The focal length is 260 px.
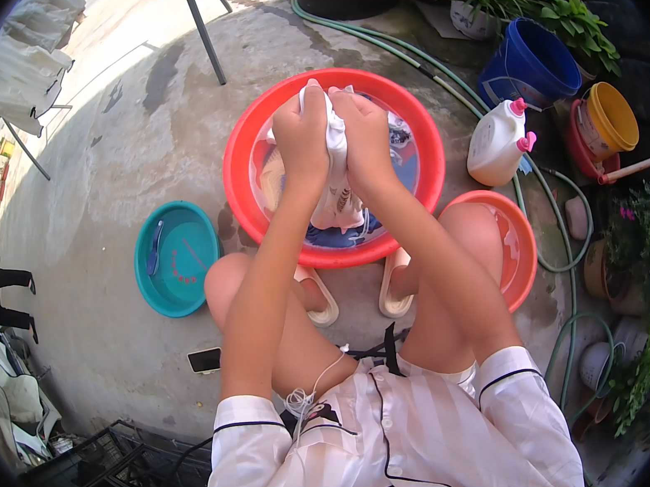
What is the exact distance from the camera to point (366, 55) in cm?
82.3

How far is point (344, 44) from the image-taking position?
0.84 m

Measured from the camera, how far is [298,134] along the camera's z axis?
21.0cm

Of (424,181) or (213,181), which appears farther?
(213,181)

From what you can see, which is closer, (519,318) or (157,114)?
(519,318)

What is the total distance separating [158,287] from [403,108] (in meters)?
0.96

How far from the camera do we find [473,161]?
702 mm

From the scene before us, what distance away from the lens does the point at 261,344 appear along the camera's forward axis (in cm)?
24.2

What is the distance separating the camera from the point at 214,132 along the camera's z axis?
0.87m

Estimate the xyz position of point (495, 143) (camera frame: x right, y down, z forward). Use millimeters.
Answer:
(494, -288, 576)

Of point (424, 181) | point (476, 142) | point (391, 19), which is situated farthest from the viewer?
point (391, 19)

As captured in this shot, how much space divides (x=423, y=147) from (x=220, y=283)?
24.01 inches

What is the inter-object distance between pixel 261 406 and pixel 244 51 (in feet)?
4.28

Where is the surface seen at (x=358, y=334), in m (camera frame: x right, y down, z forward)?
(0.098, 0.269, 0.719)

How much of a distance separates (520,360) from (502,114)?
713 mm

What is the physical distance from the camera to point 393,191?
228 mm

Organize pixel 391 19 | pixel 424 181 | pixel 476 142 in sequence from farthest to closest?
1. pixel 391 19
2. pixel 476 142
3. pixel 424 181

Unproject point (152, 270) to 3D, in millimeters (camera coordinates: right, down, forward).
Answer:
(-591, 92, 731)

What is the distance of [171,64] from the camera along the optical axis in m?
0.96

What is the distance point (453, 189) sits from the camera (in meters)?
0.75

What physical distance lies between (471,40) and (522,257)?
963mm

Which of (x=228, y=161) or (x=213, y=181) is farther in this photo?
(x=213, y=181)

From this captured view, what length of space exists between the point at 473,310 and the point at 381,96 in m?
0.67
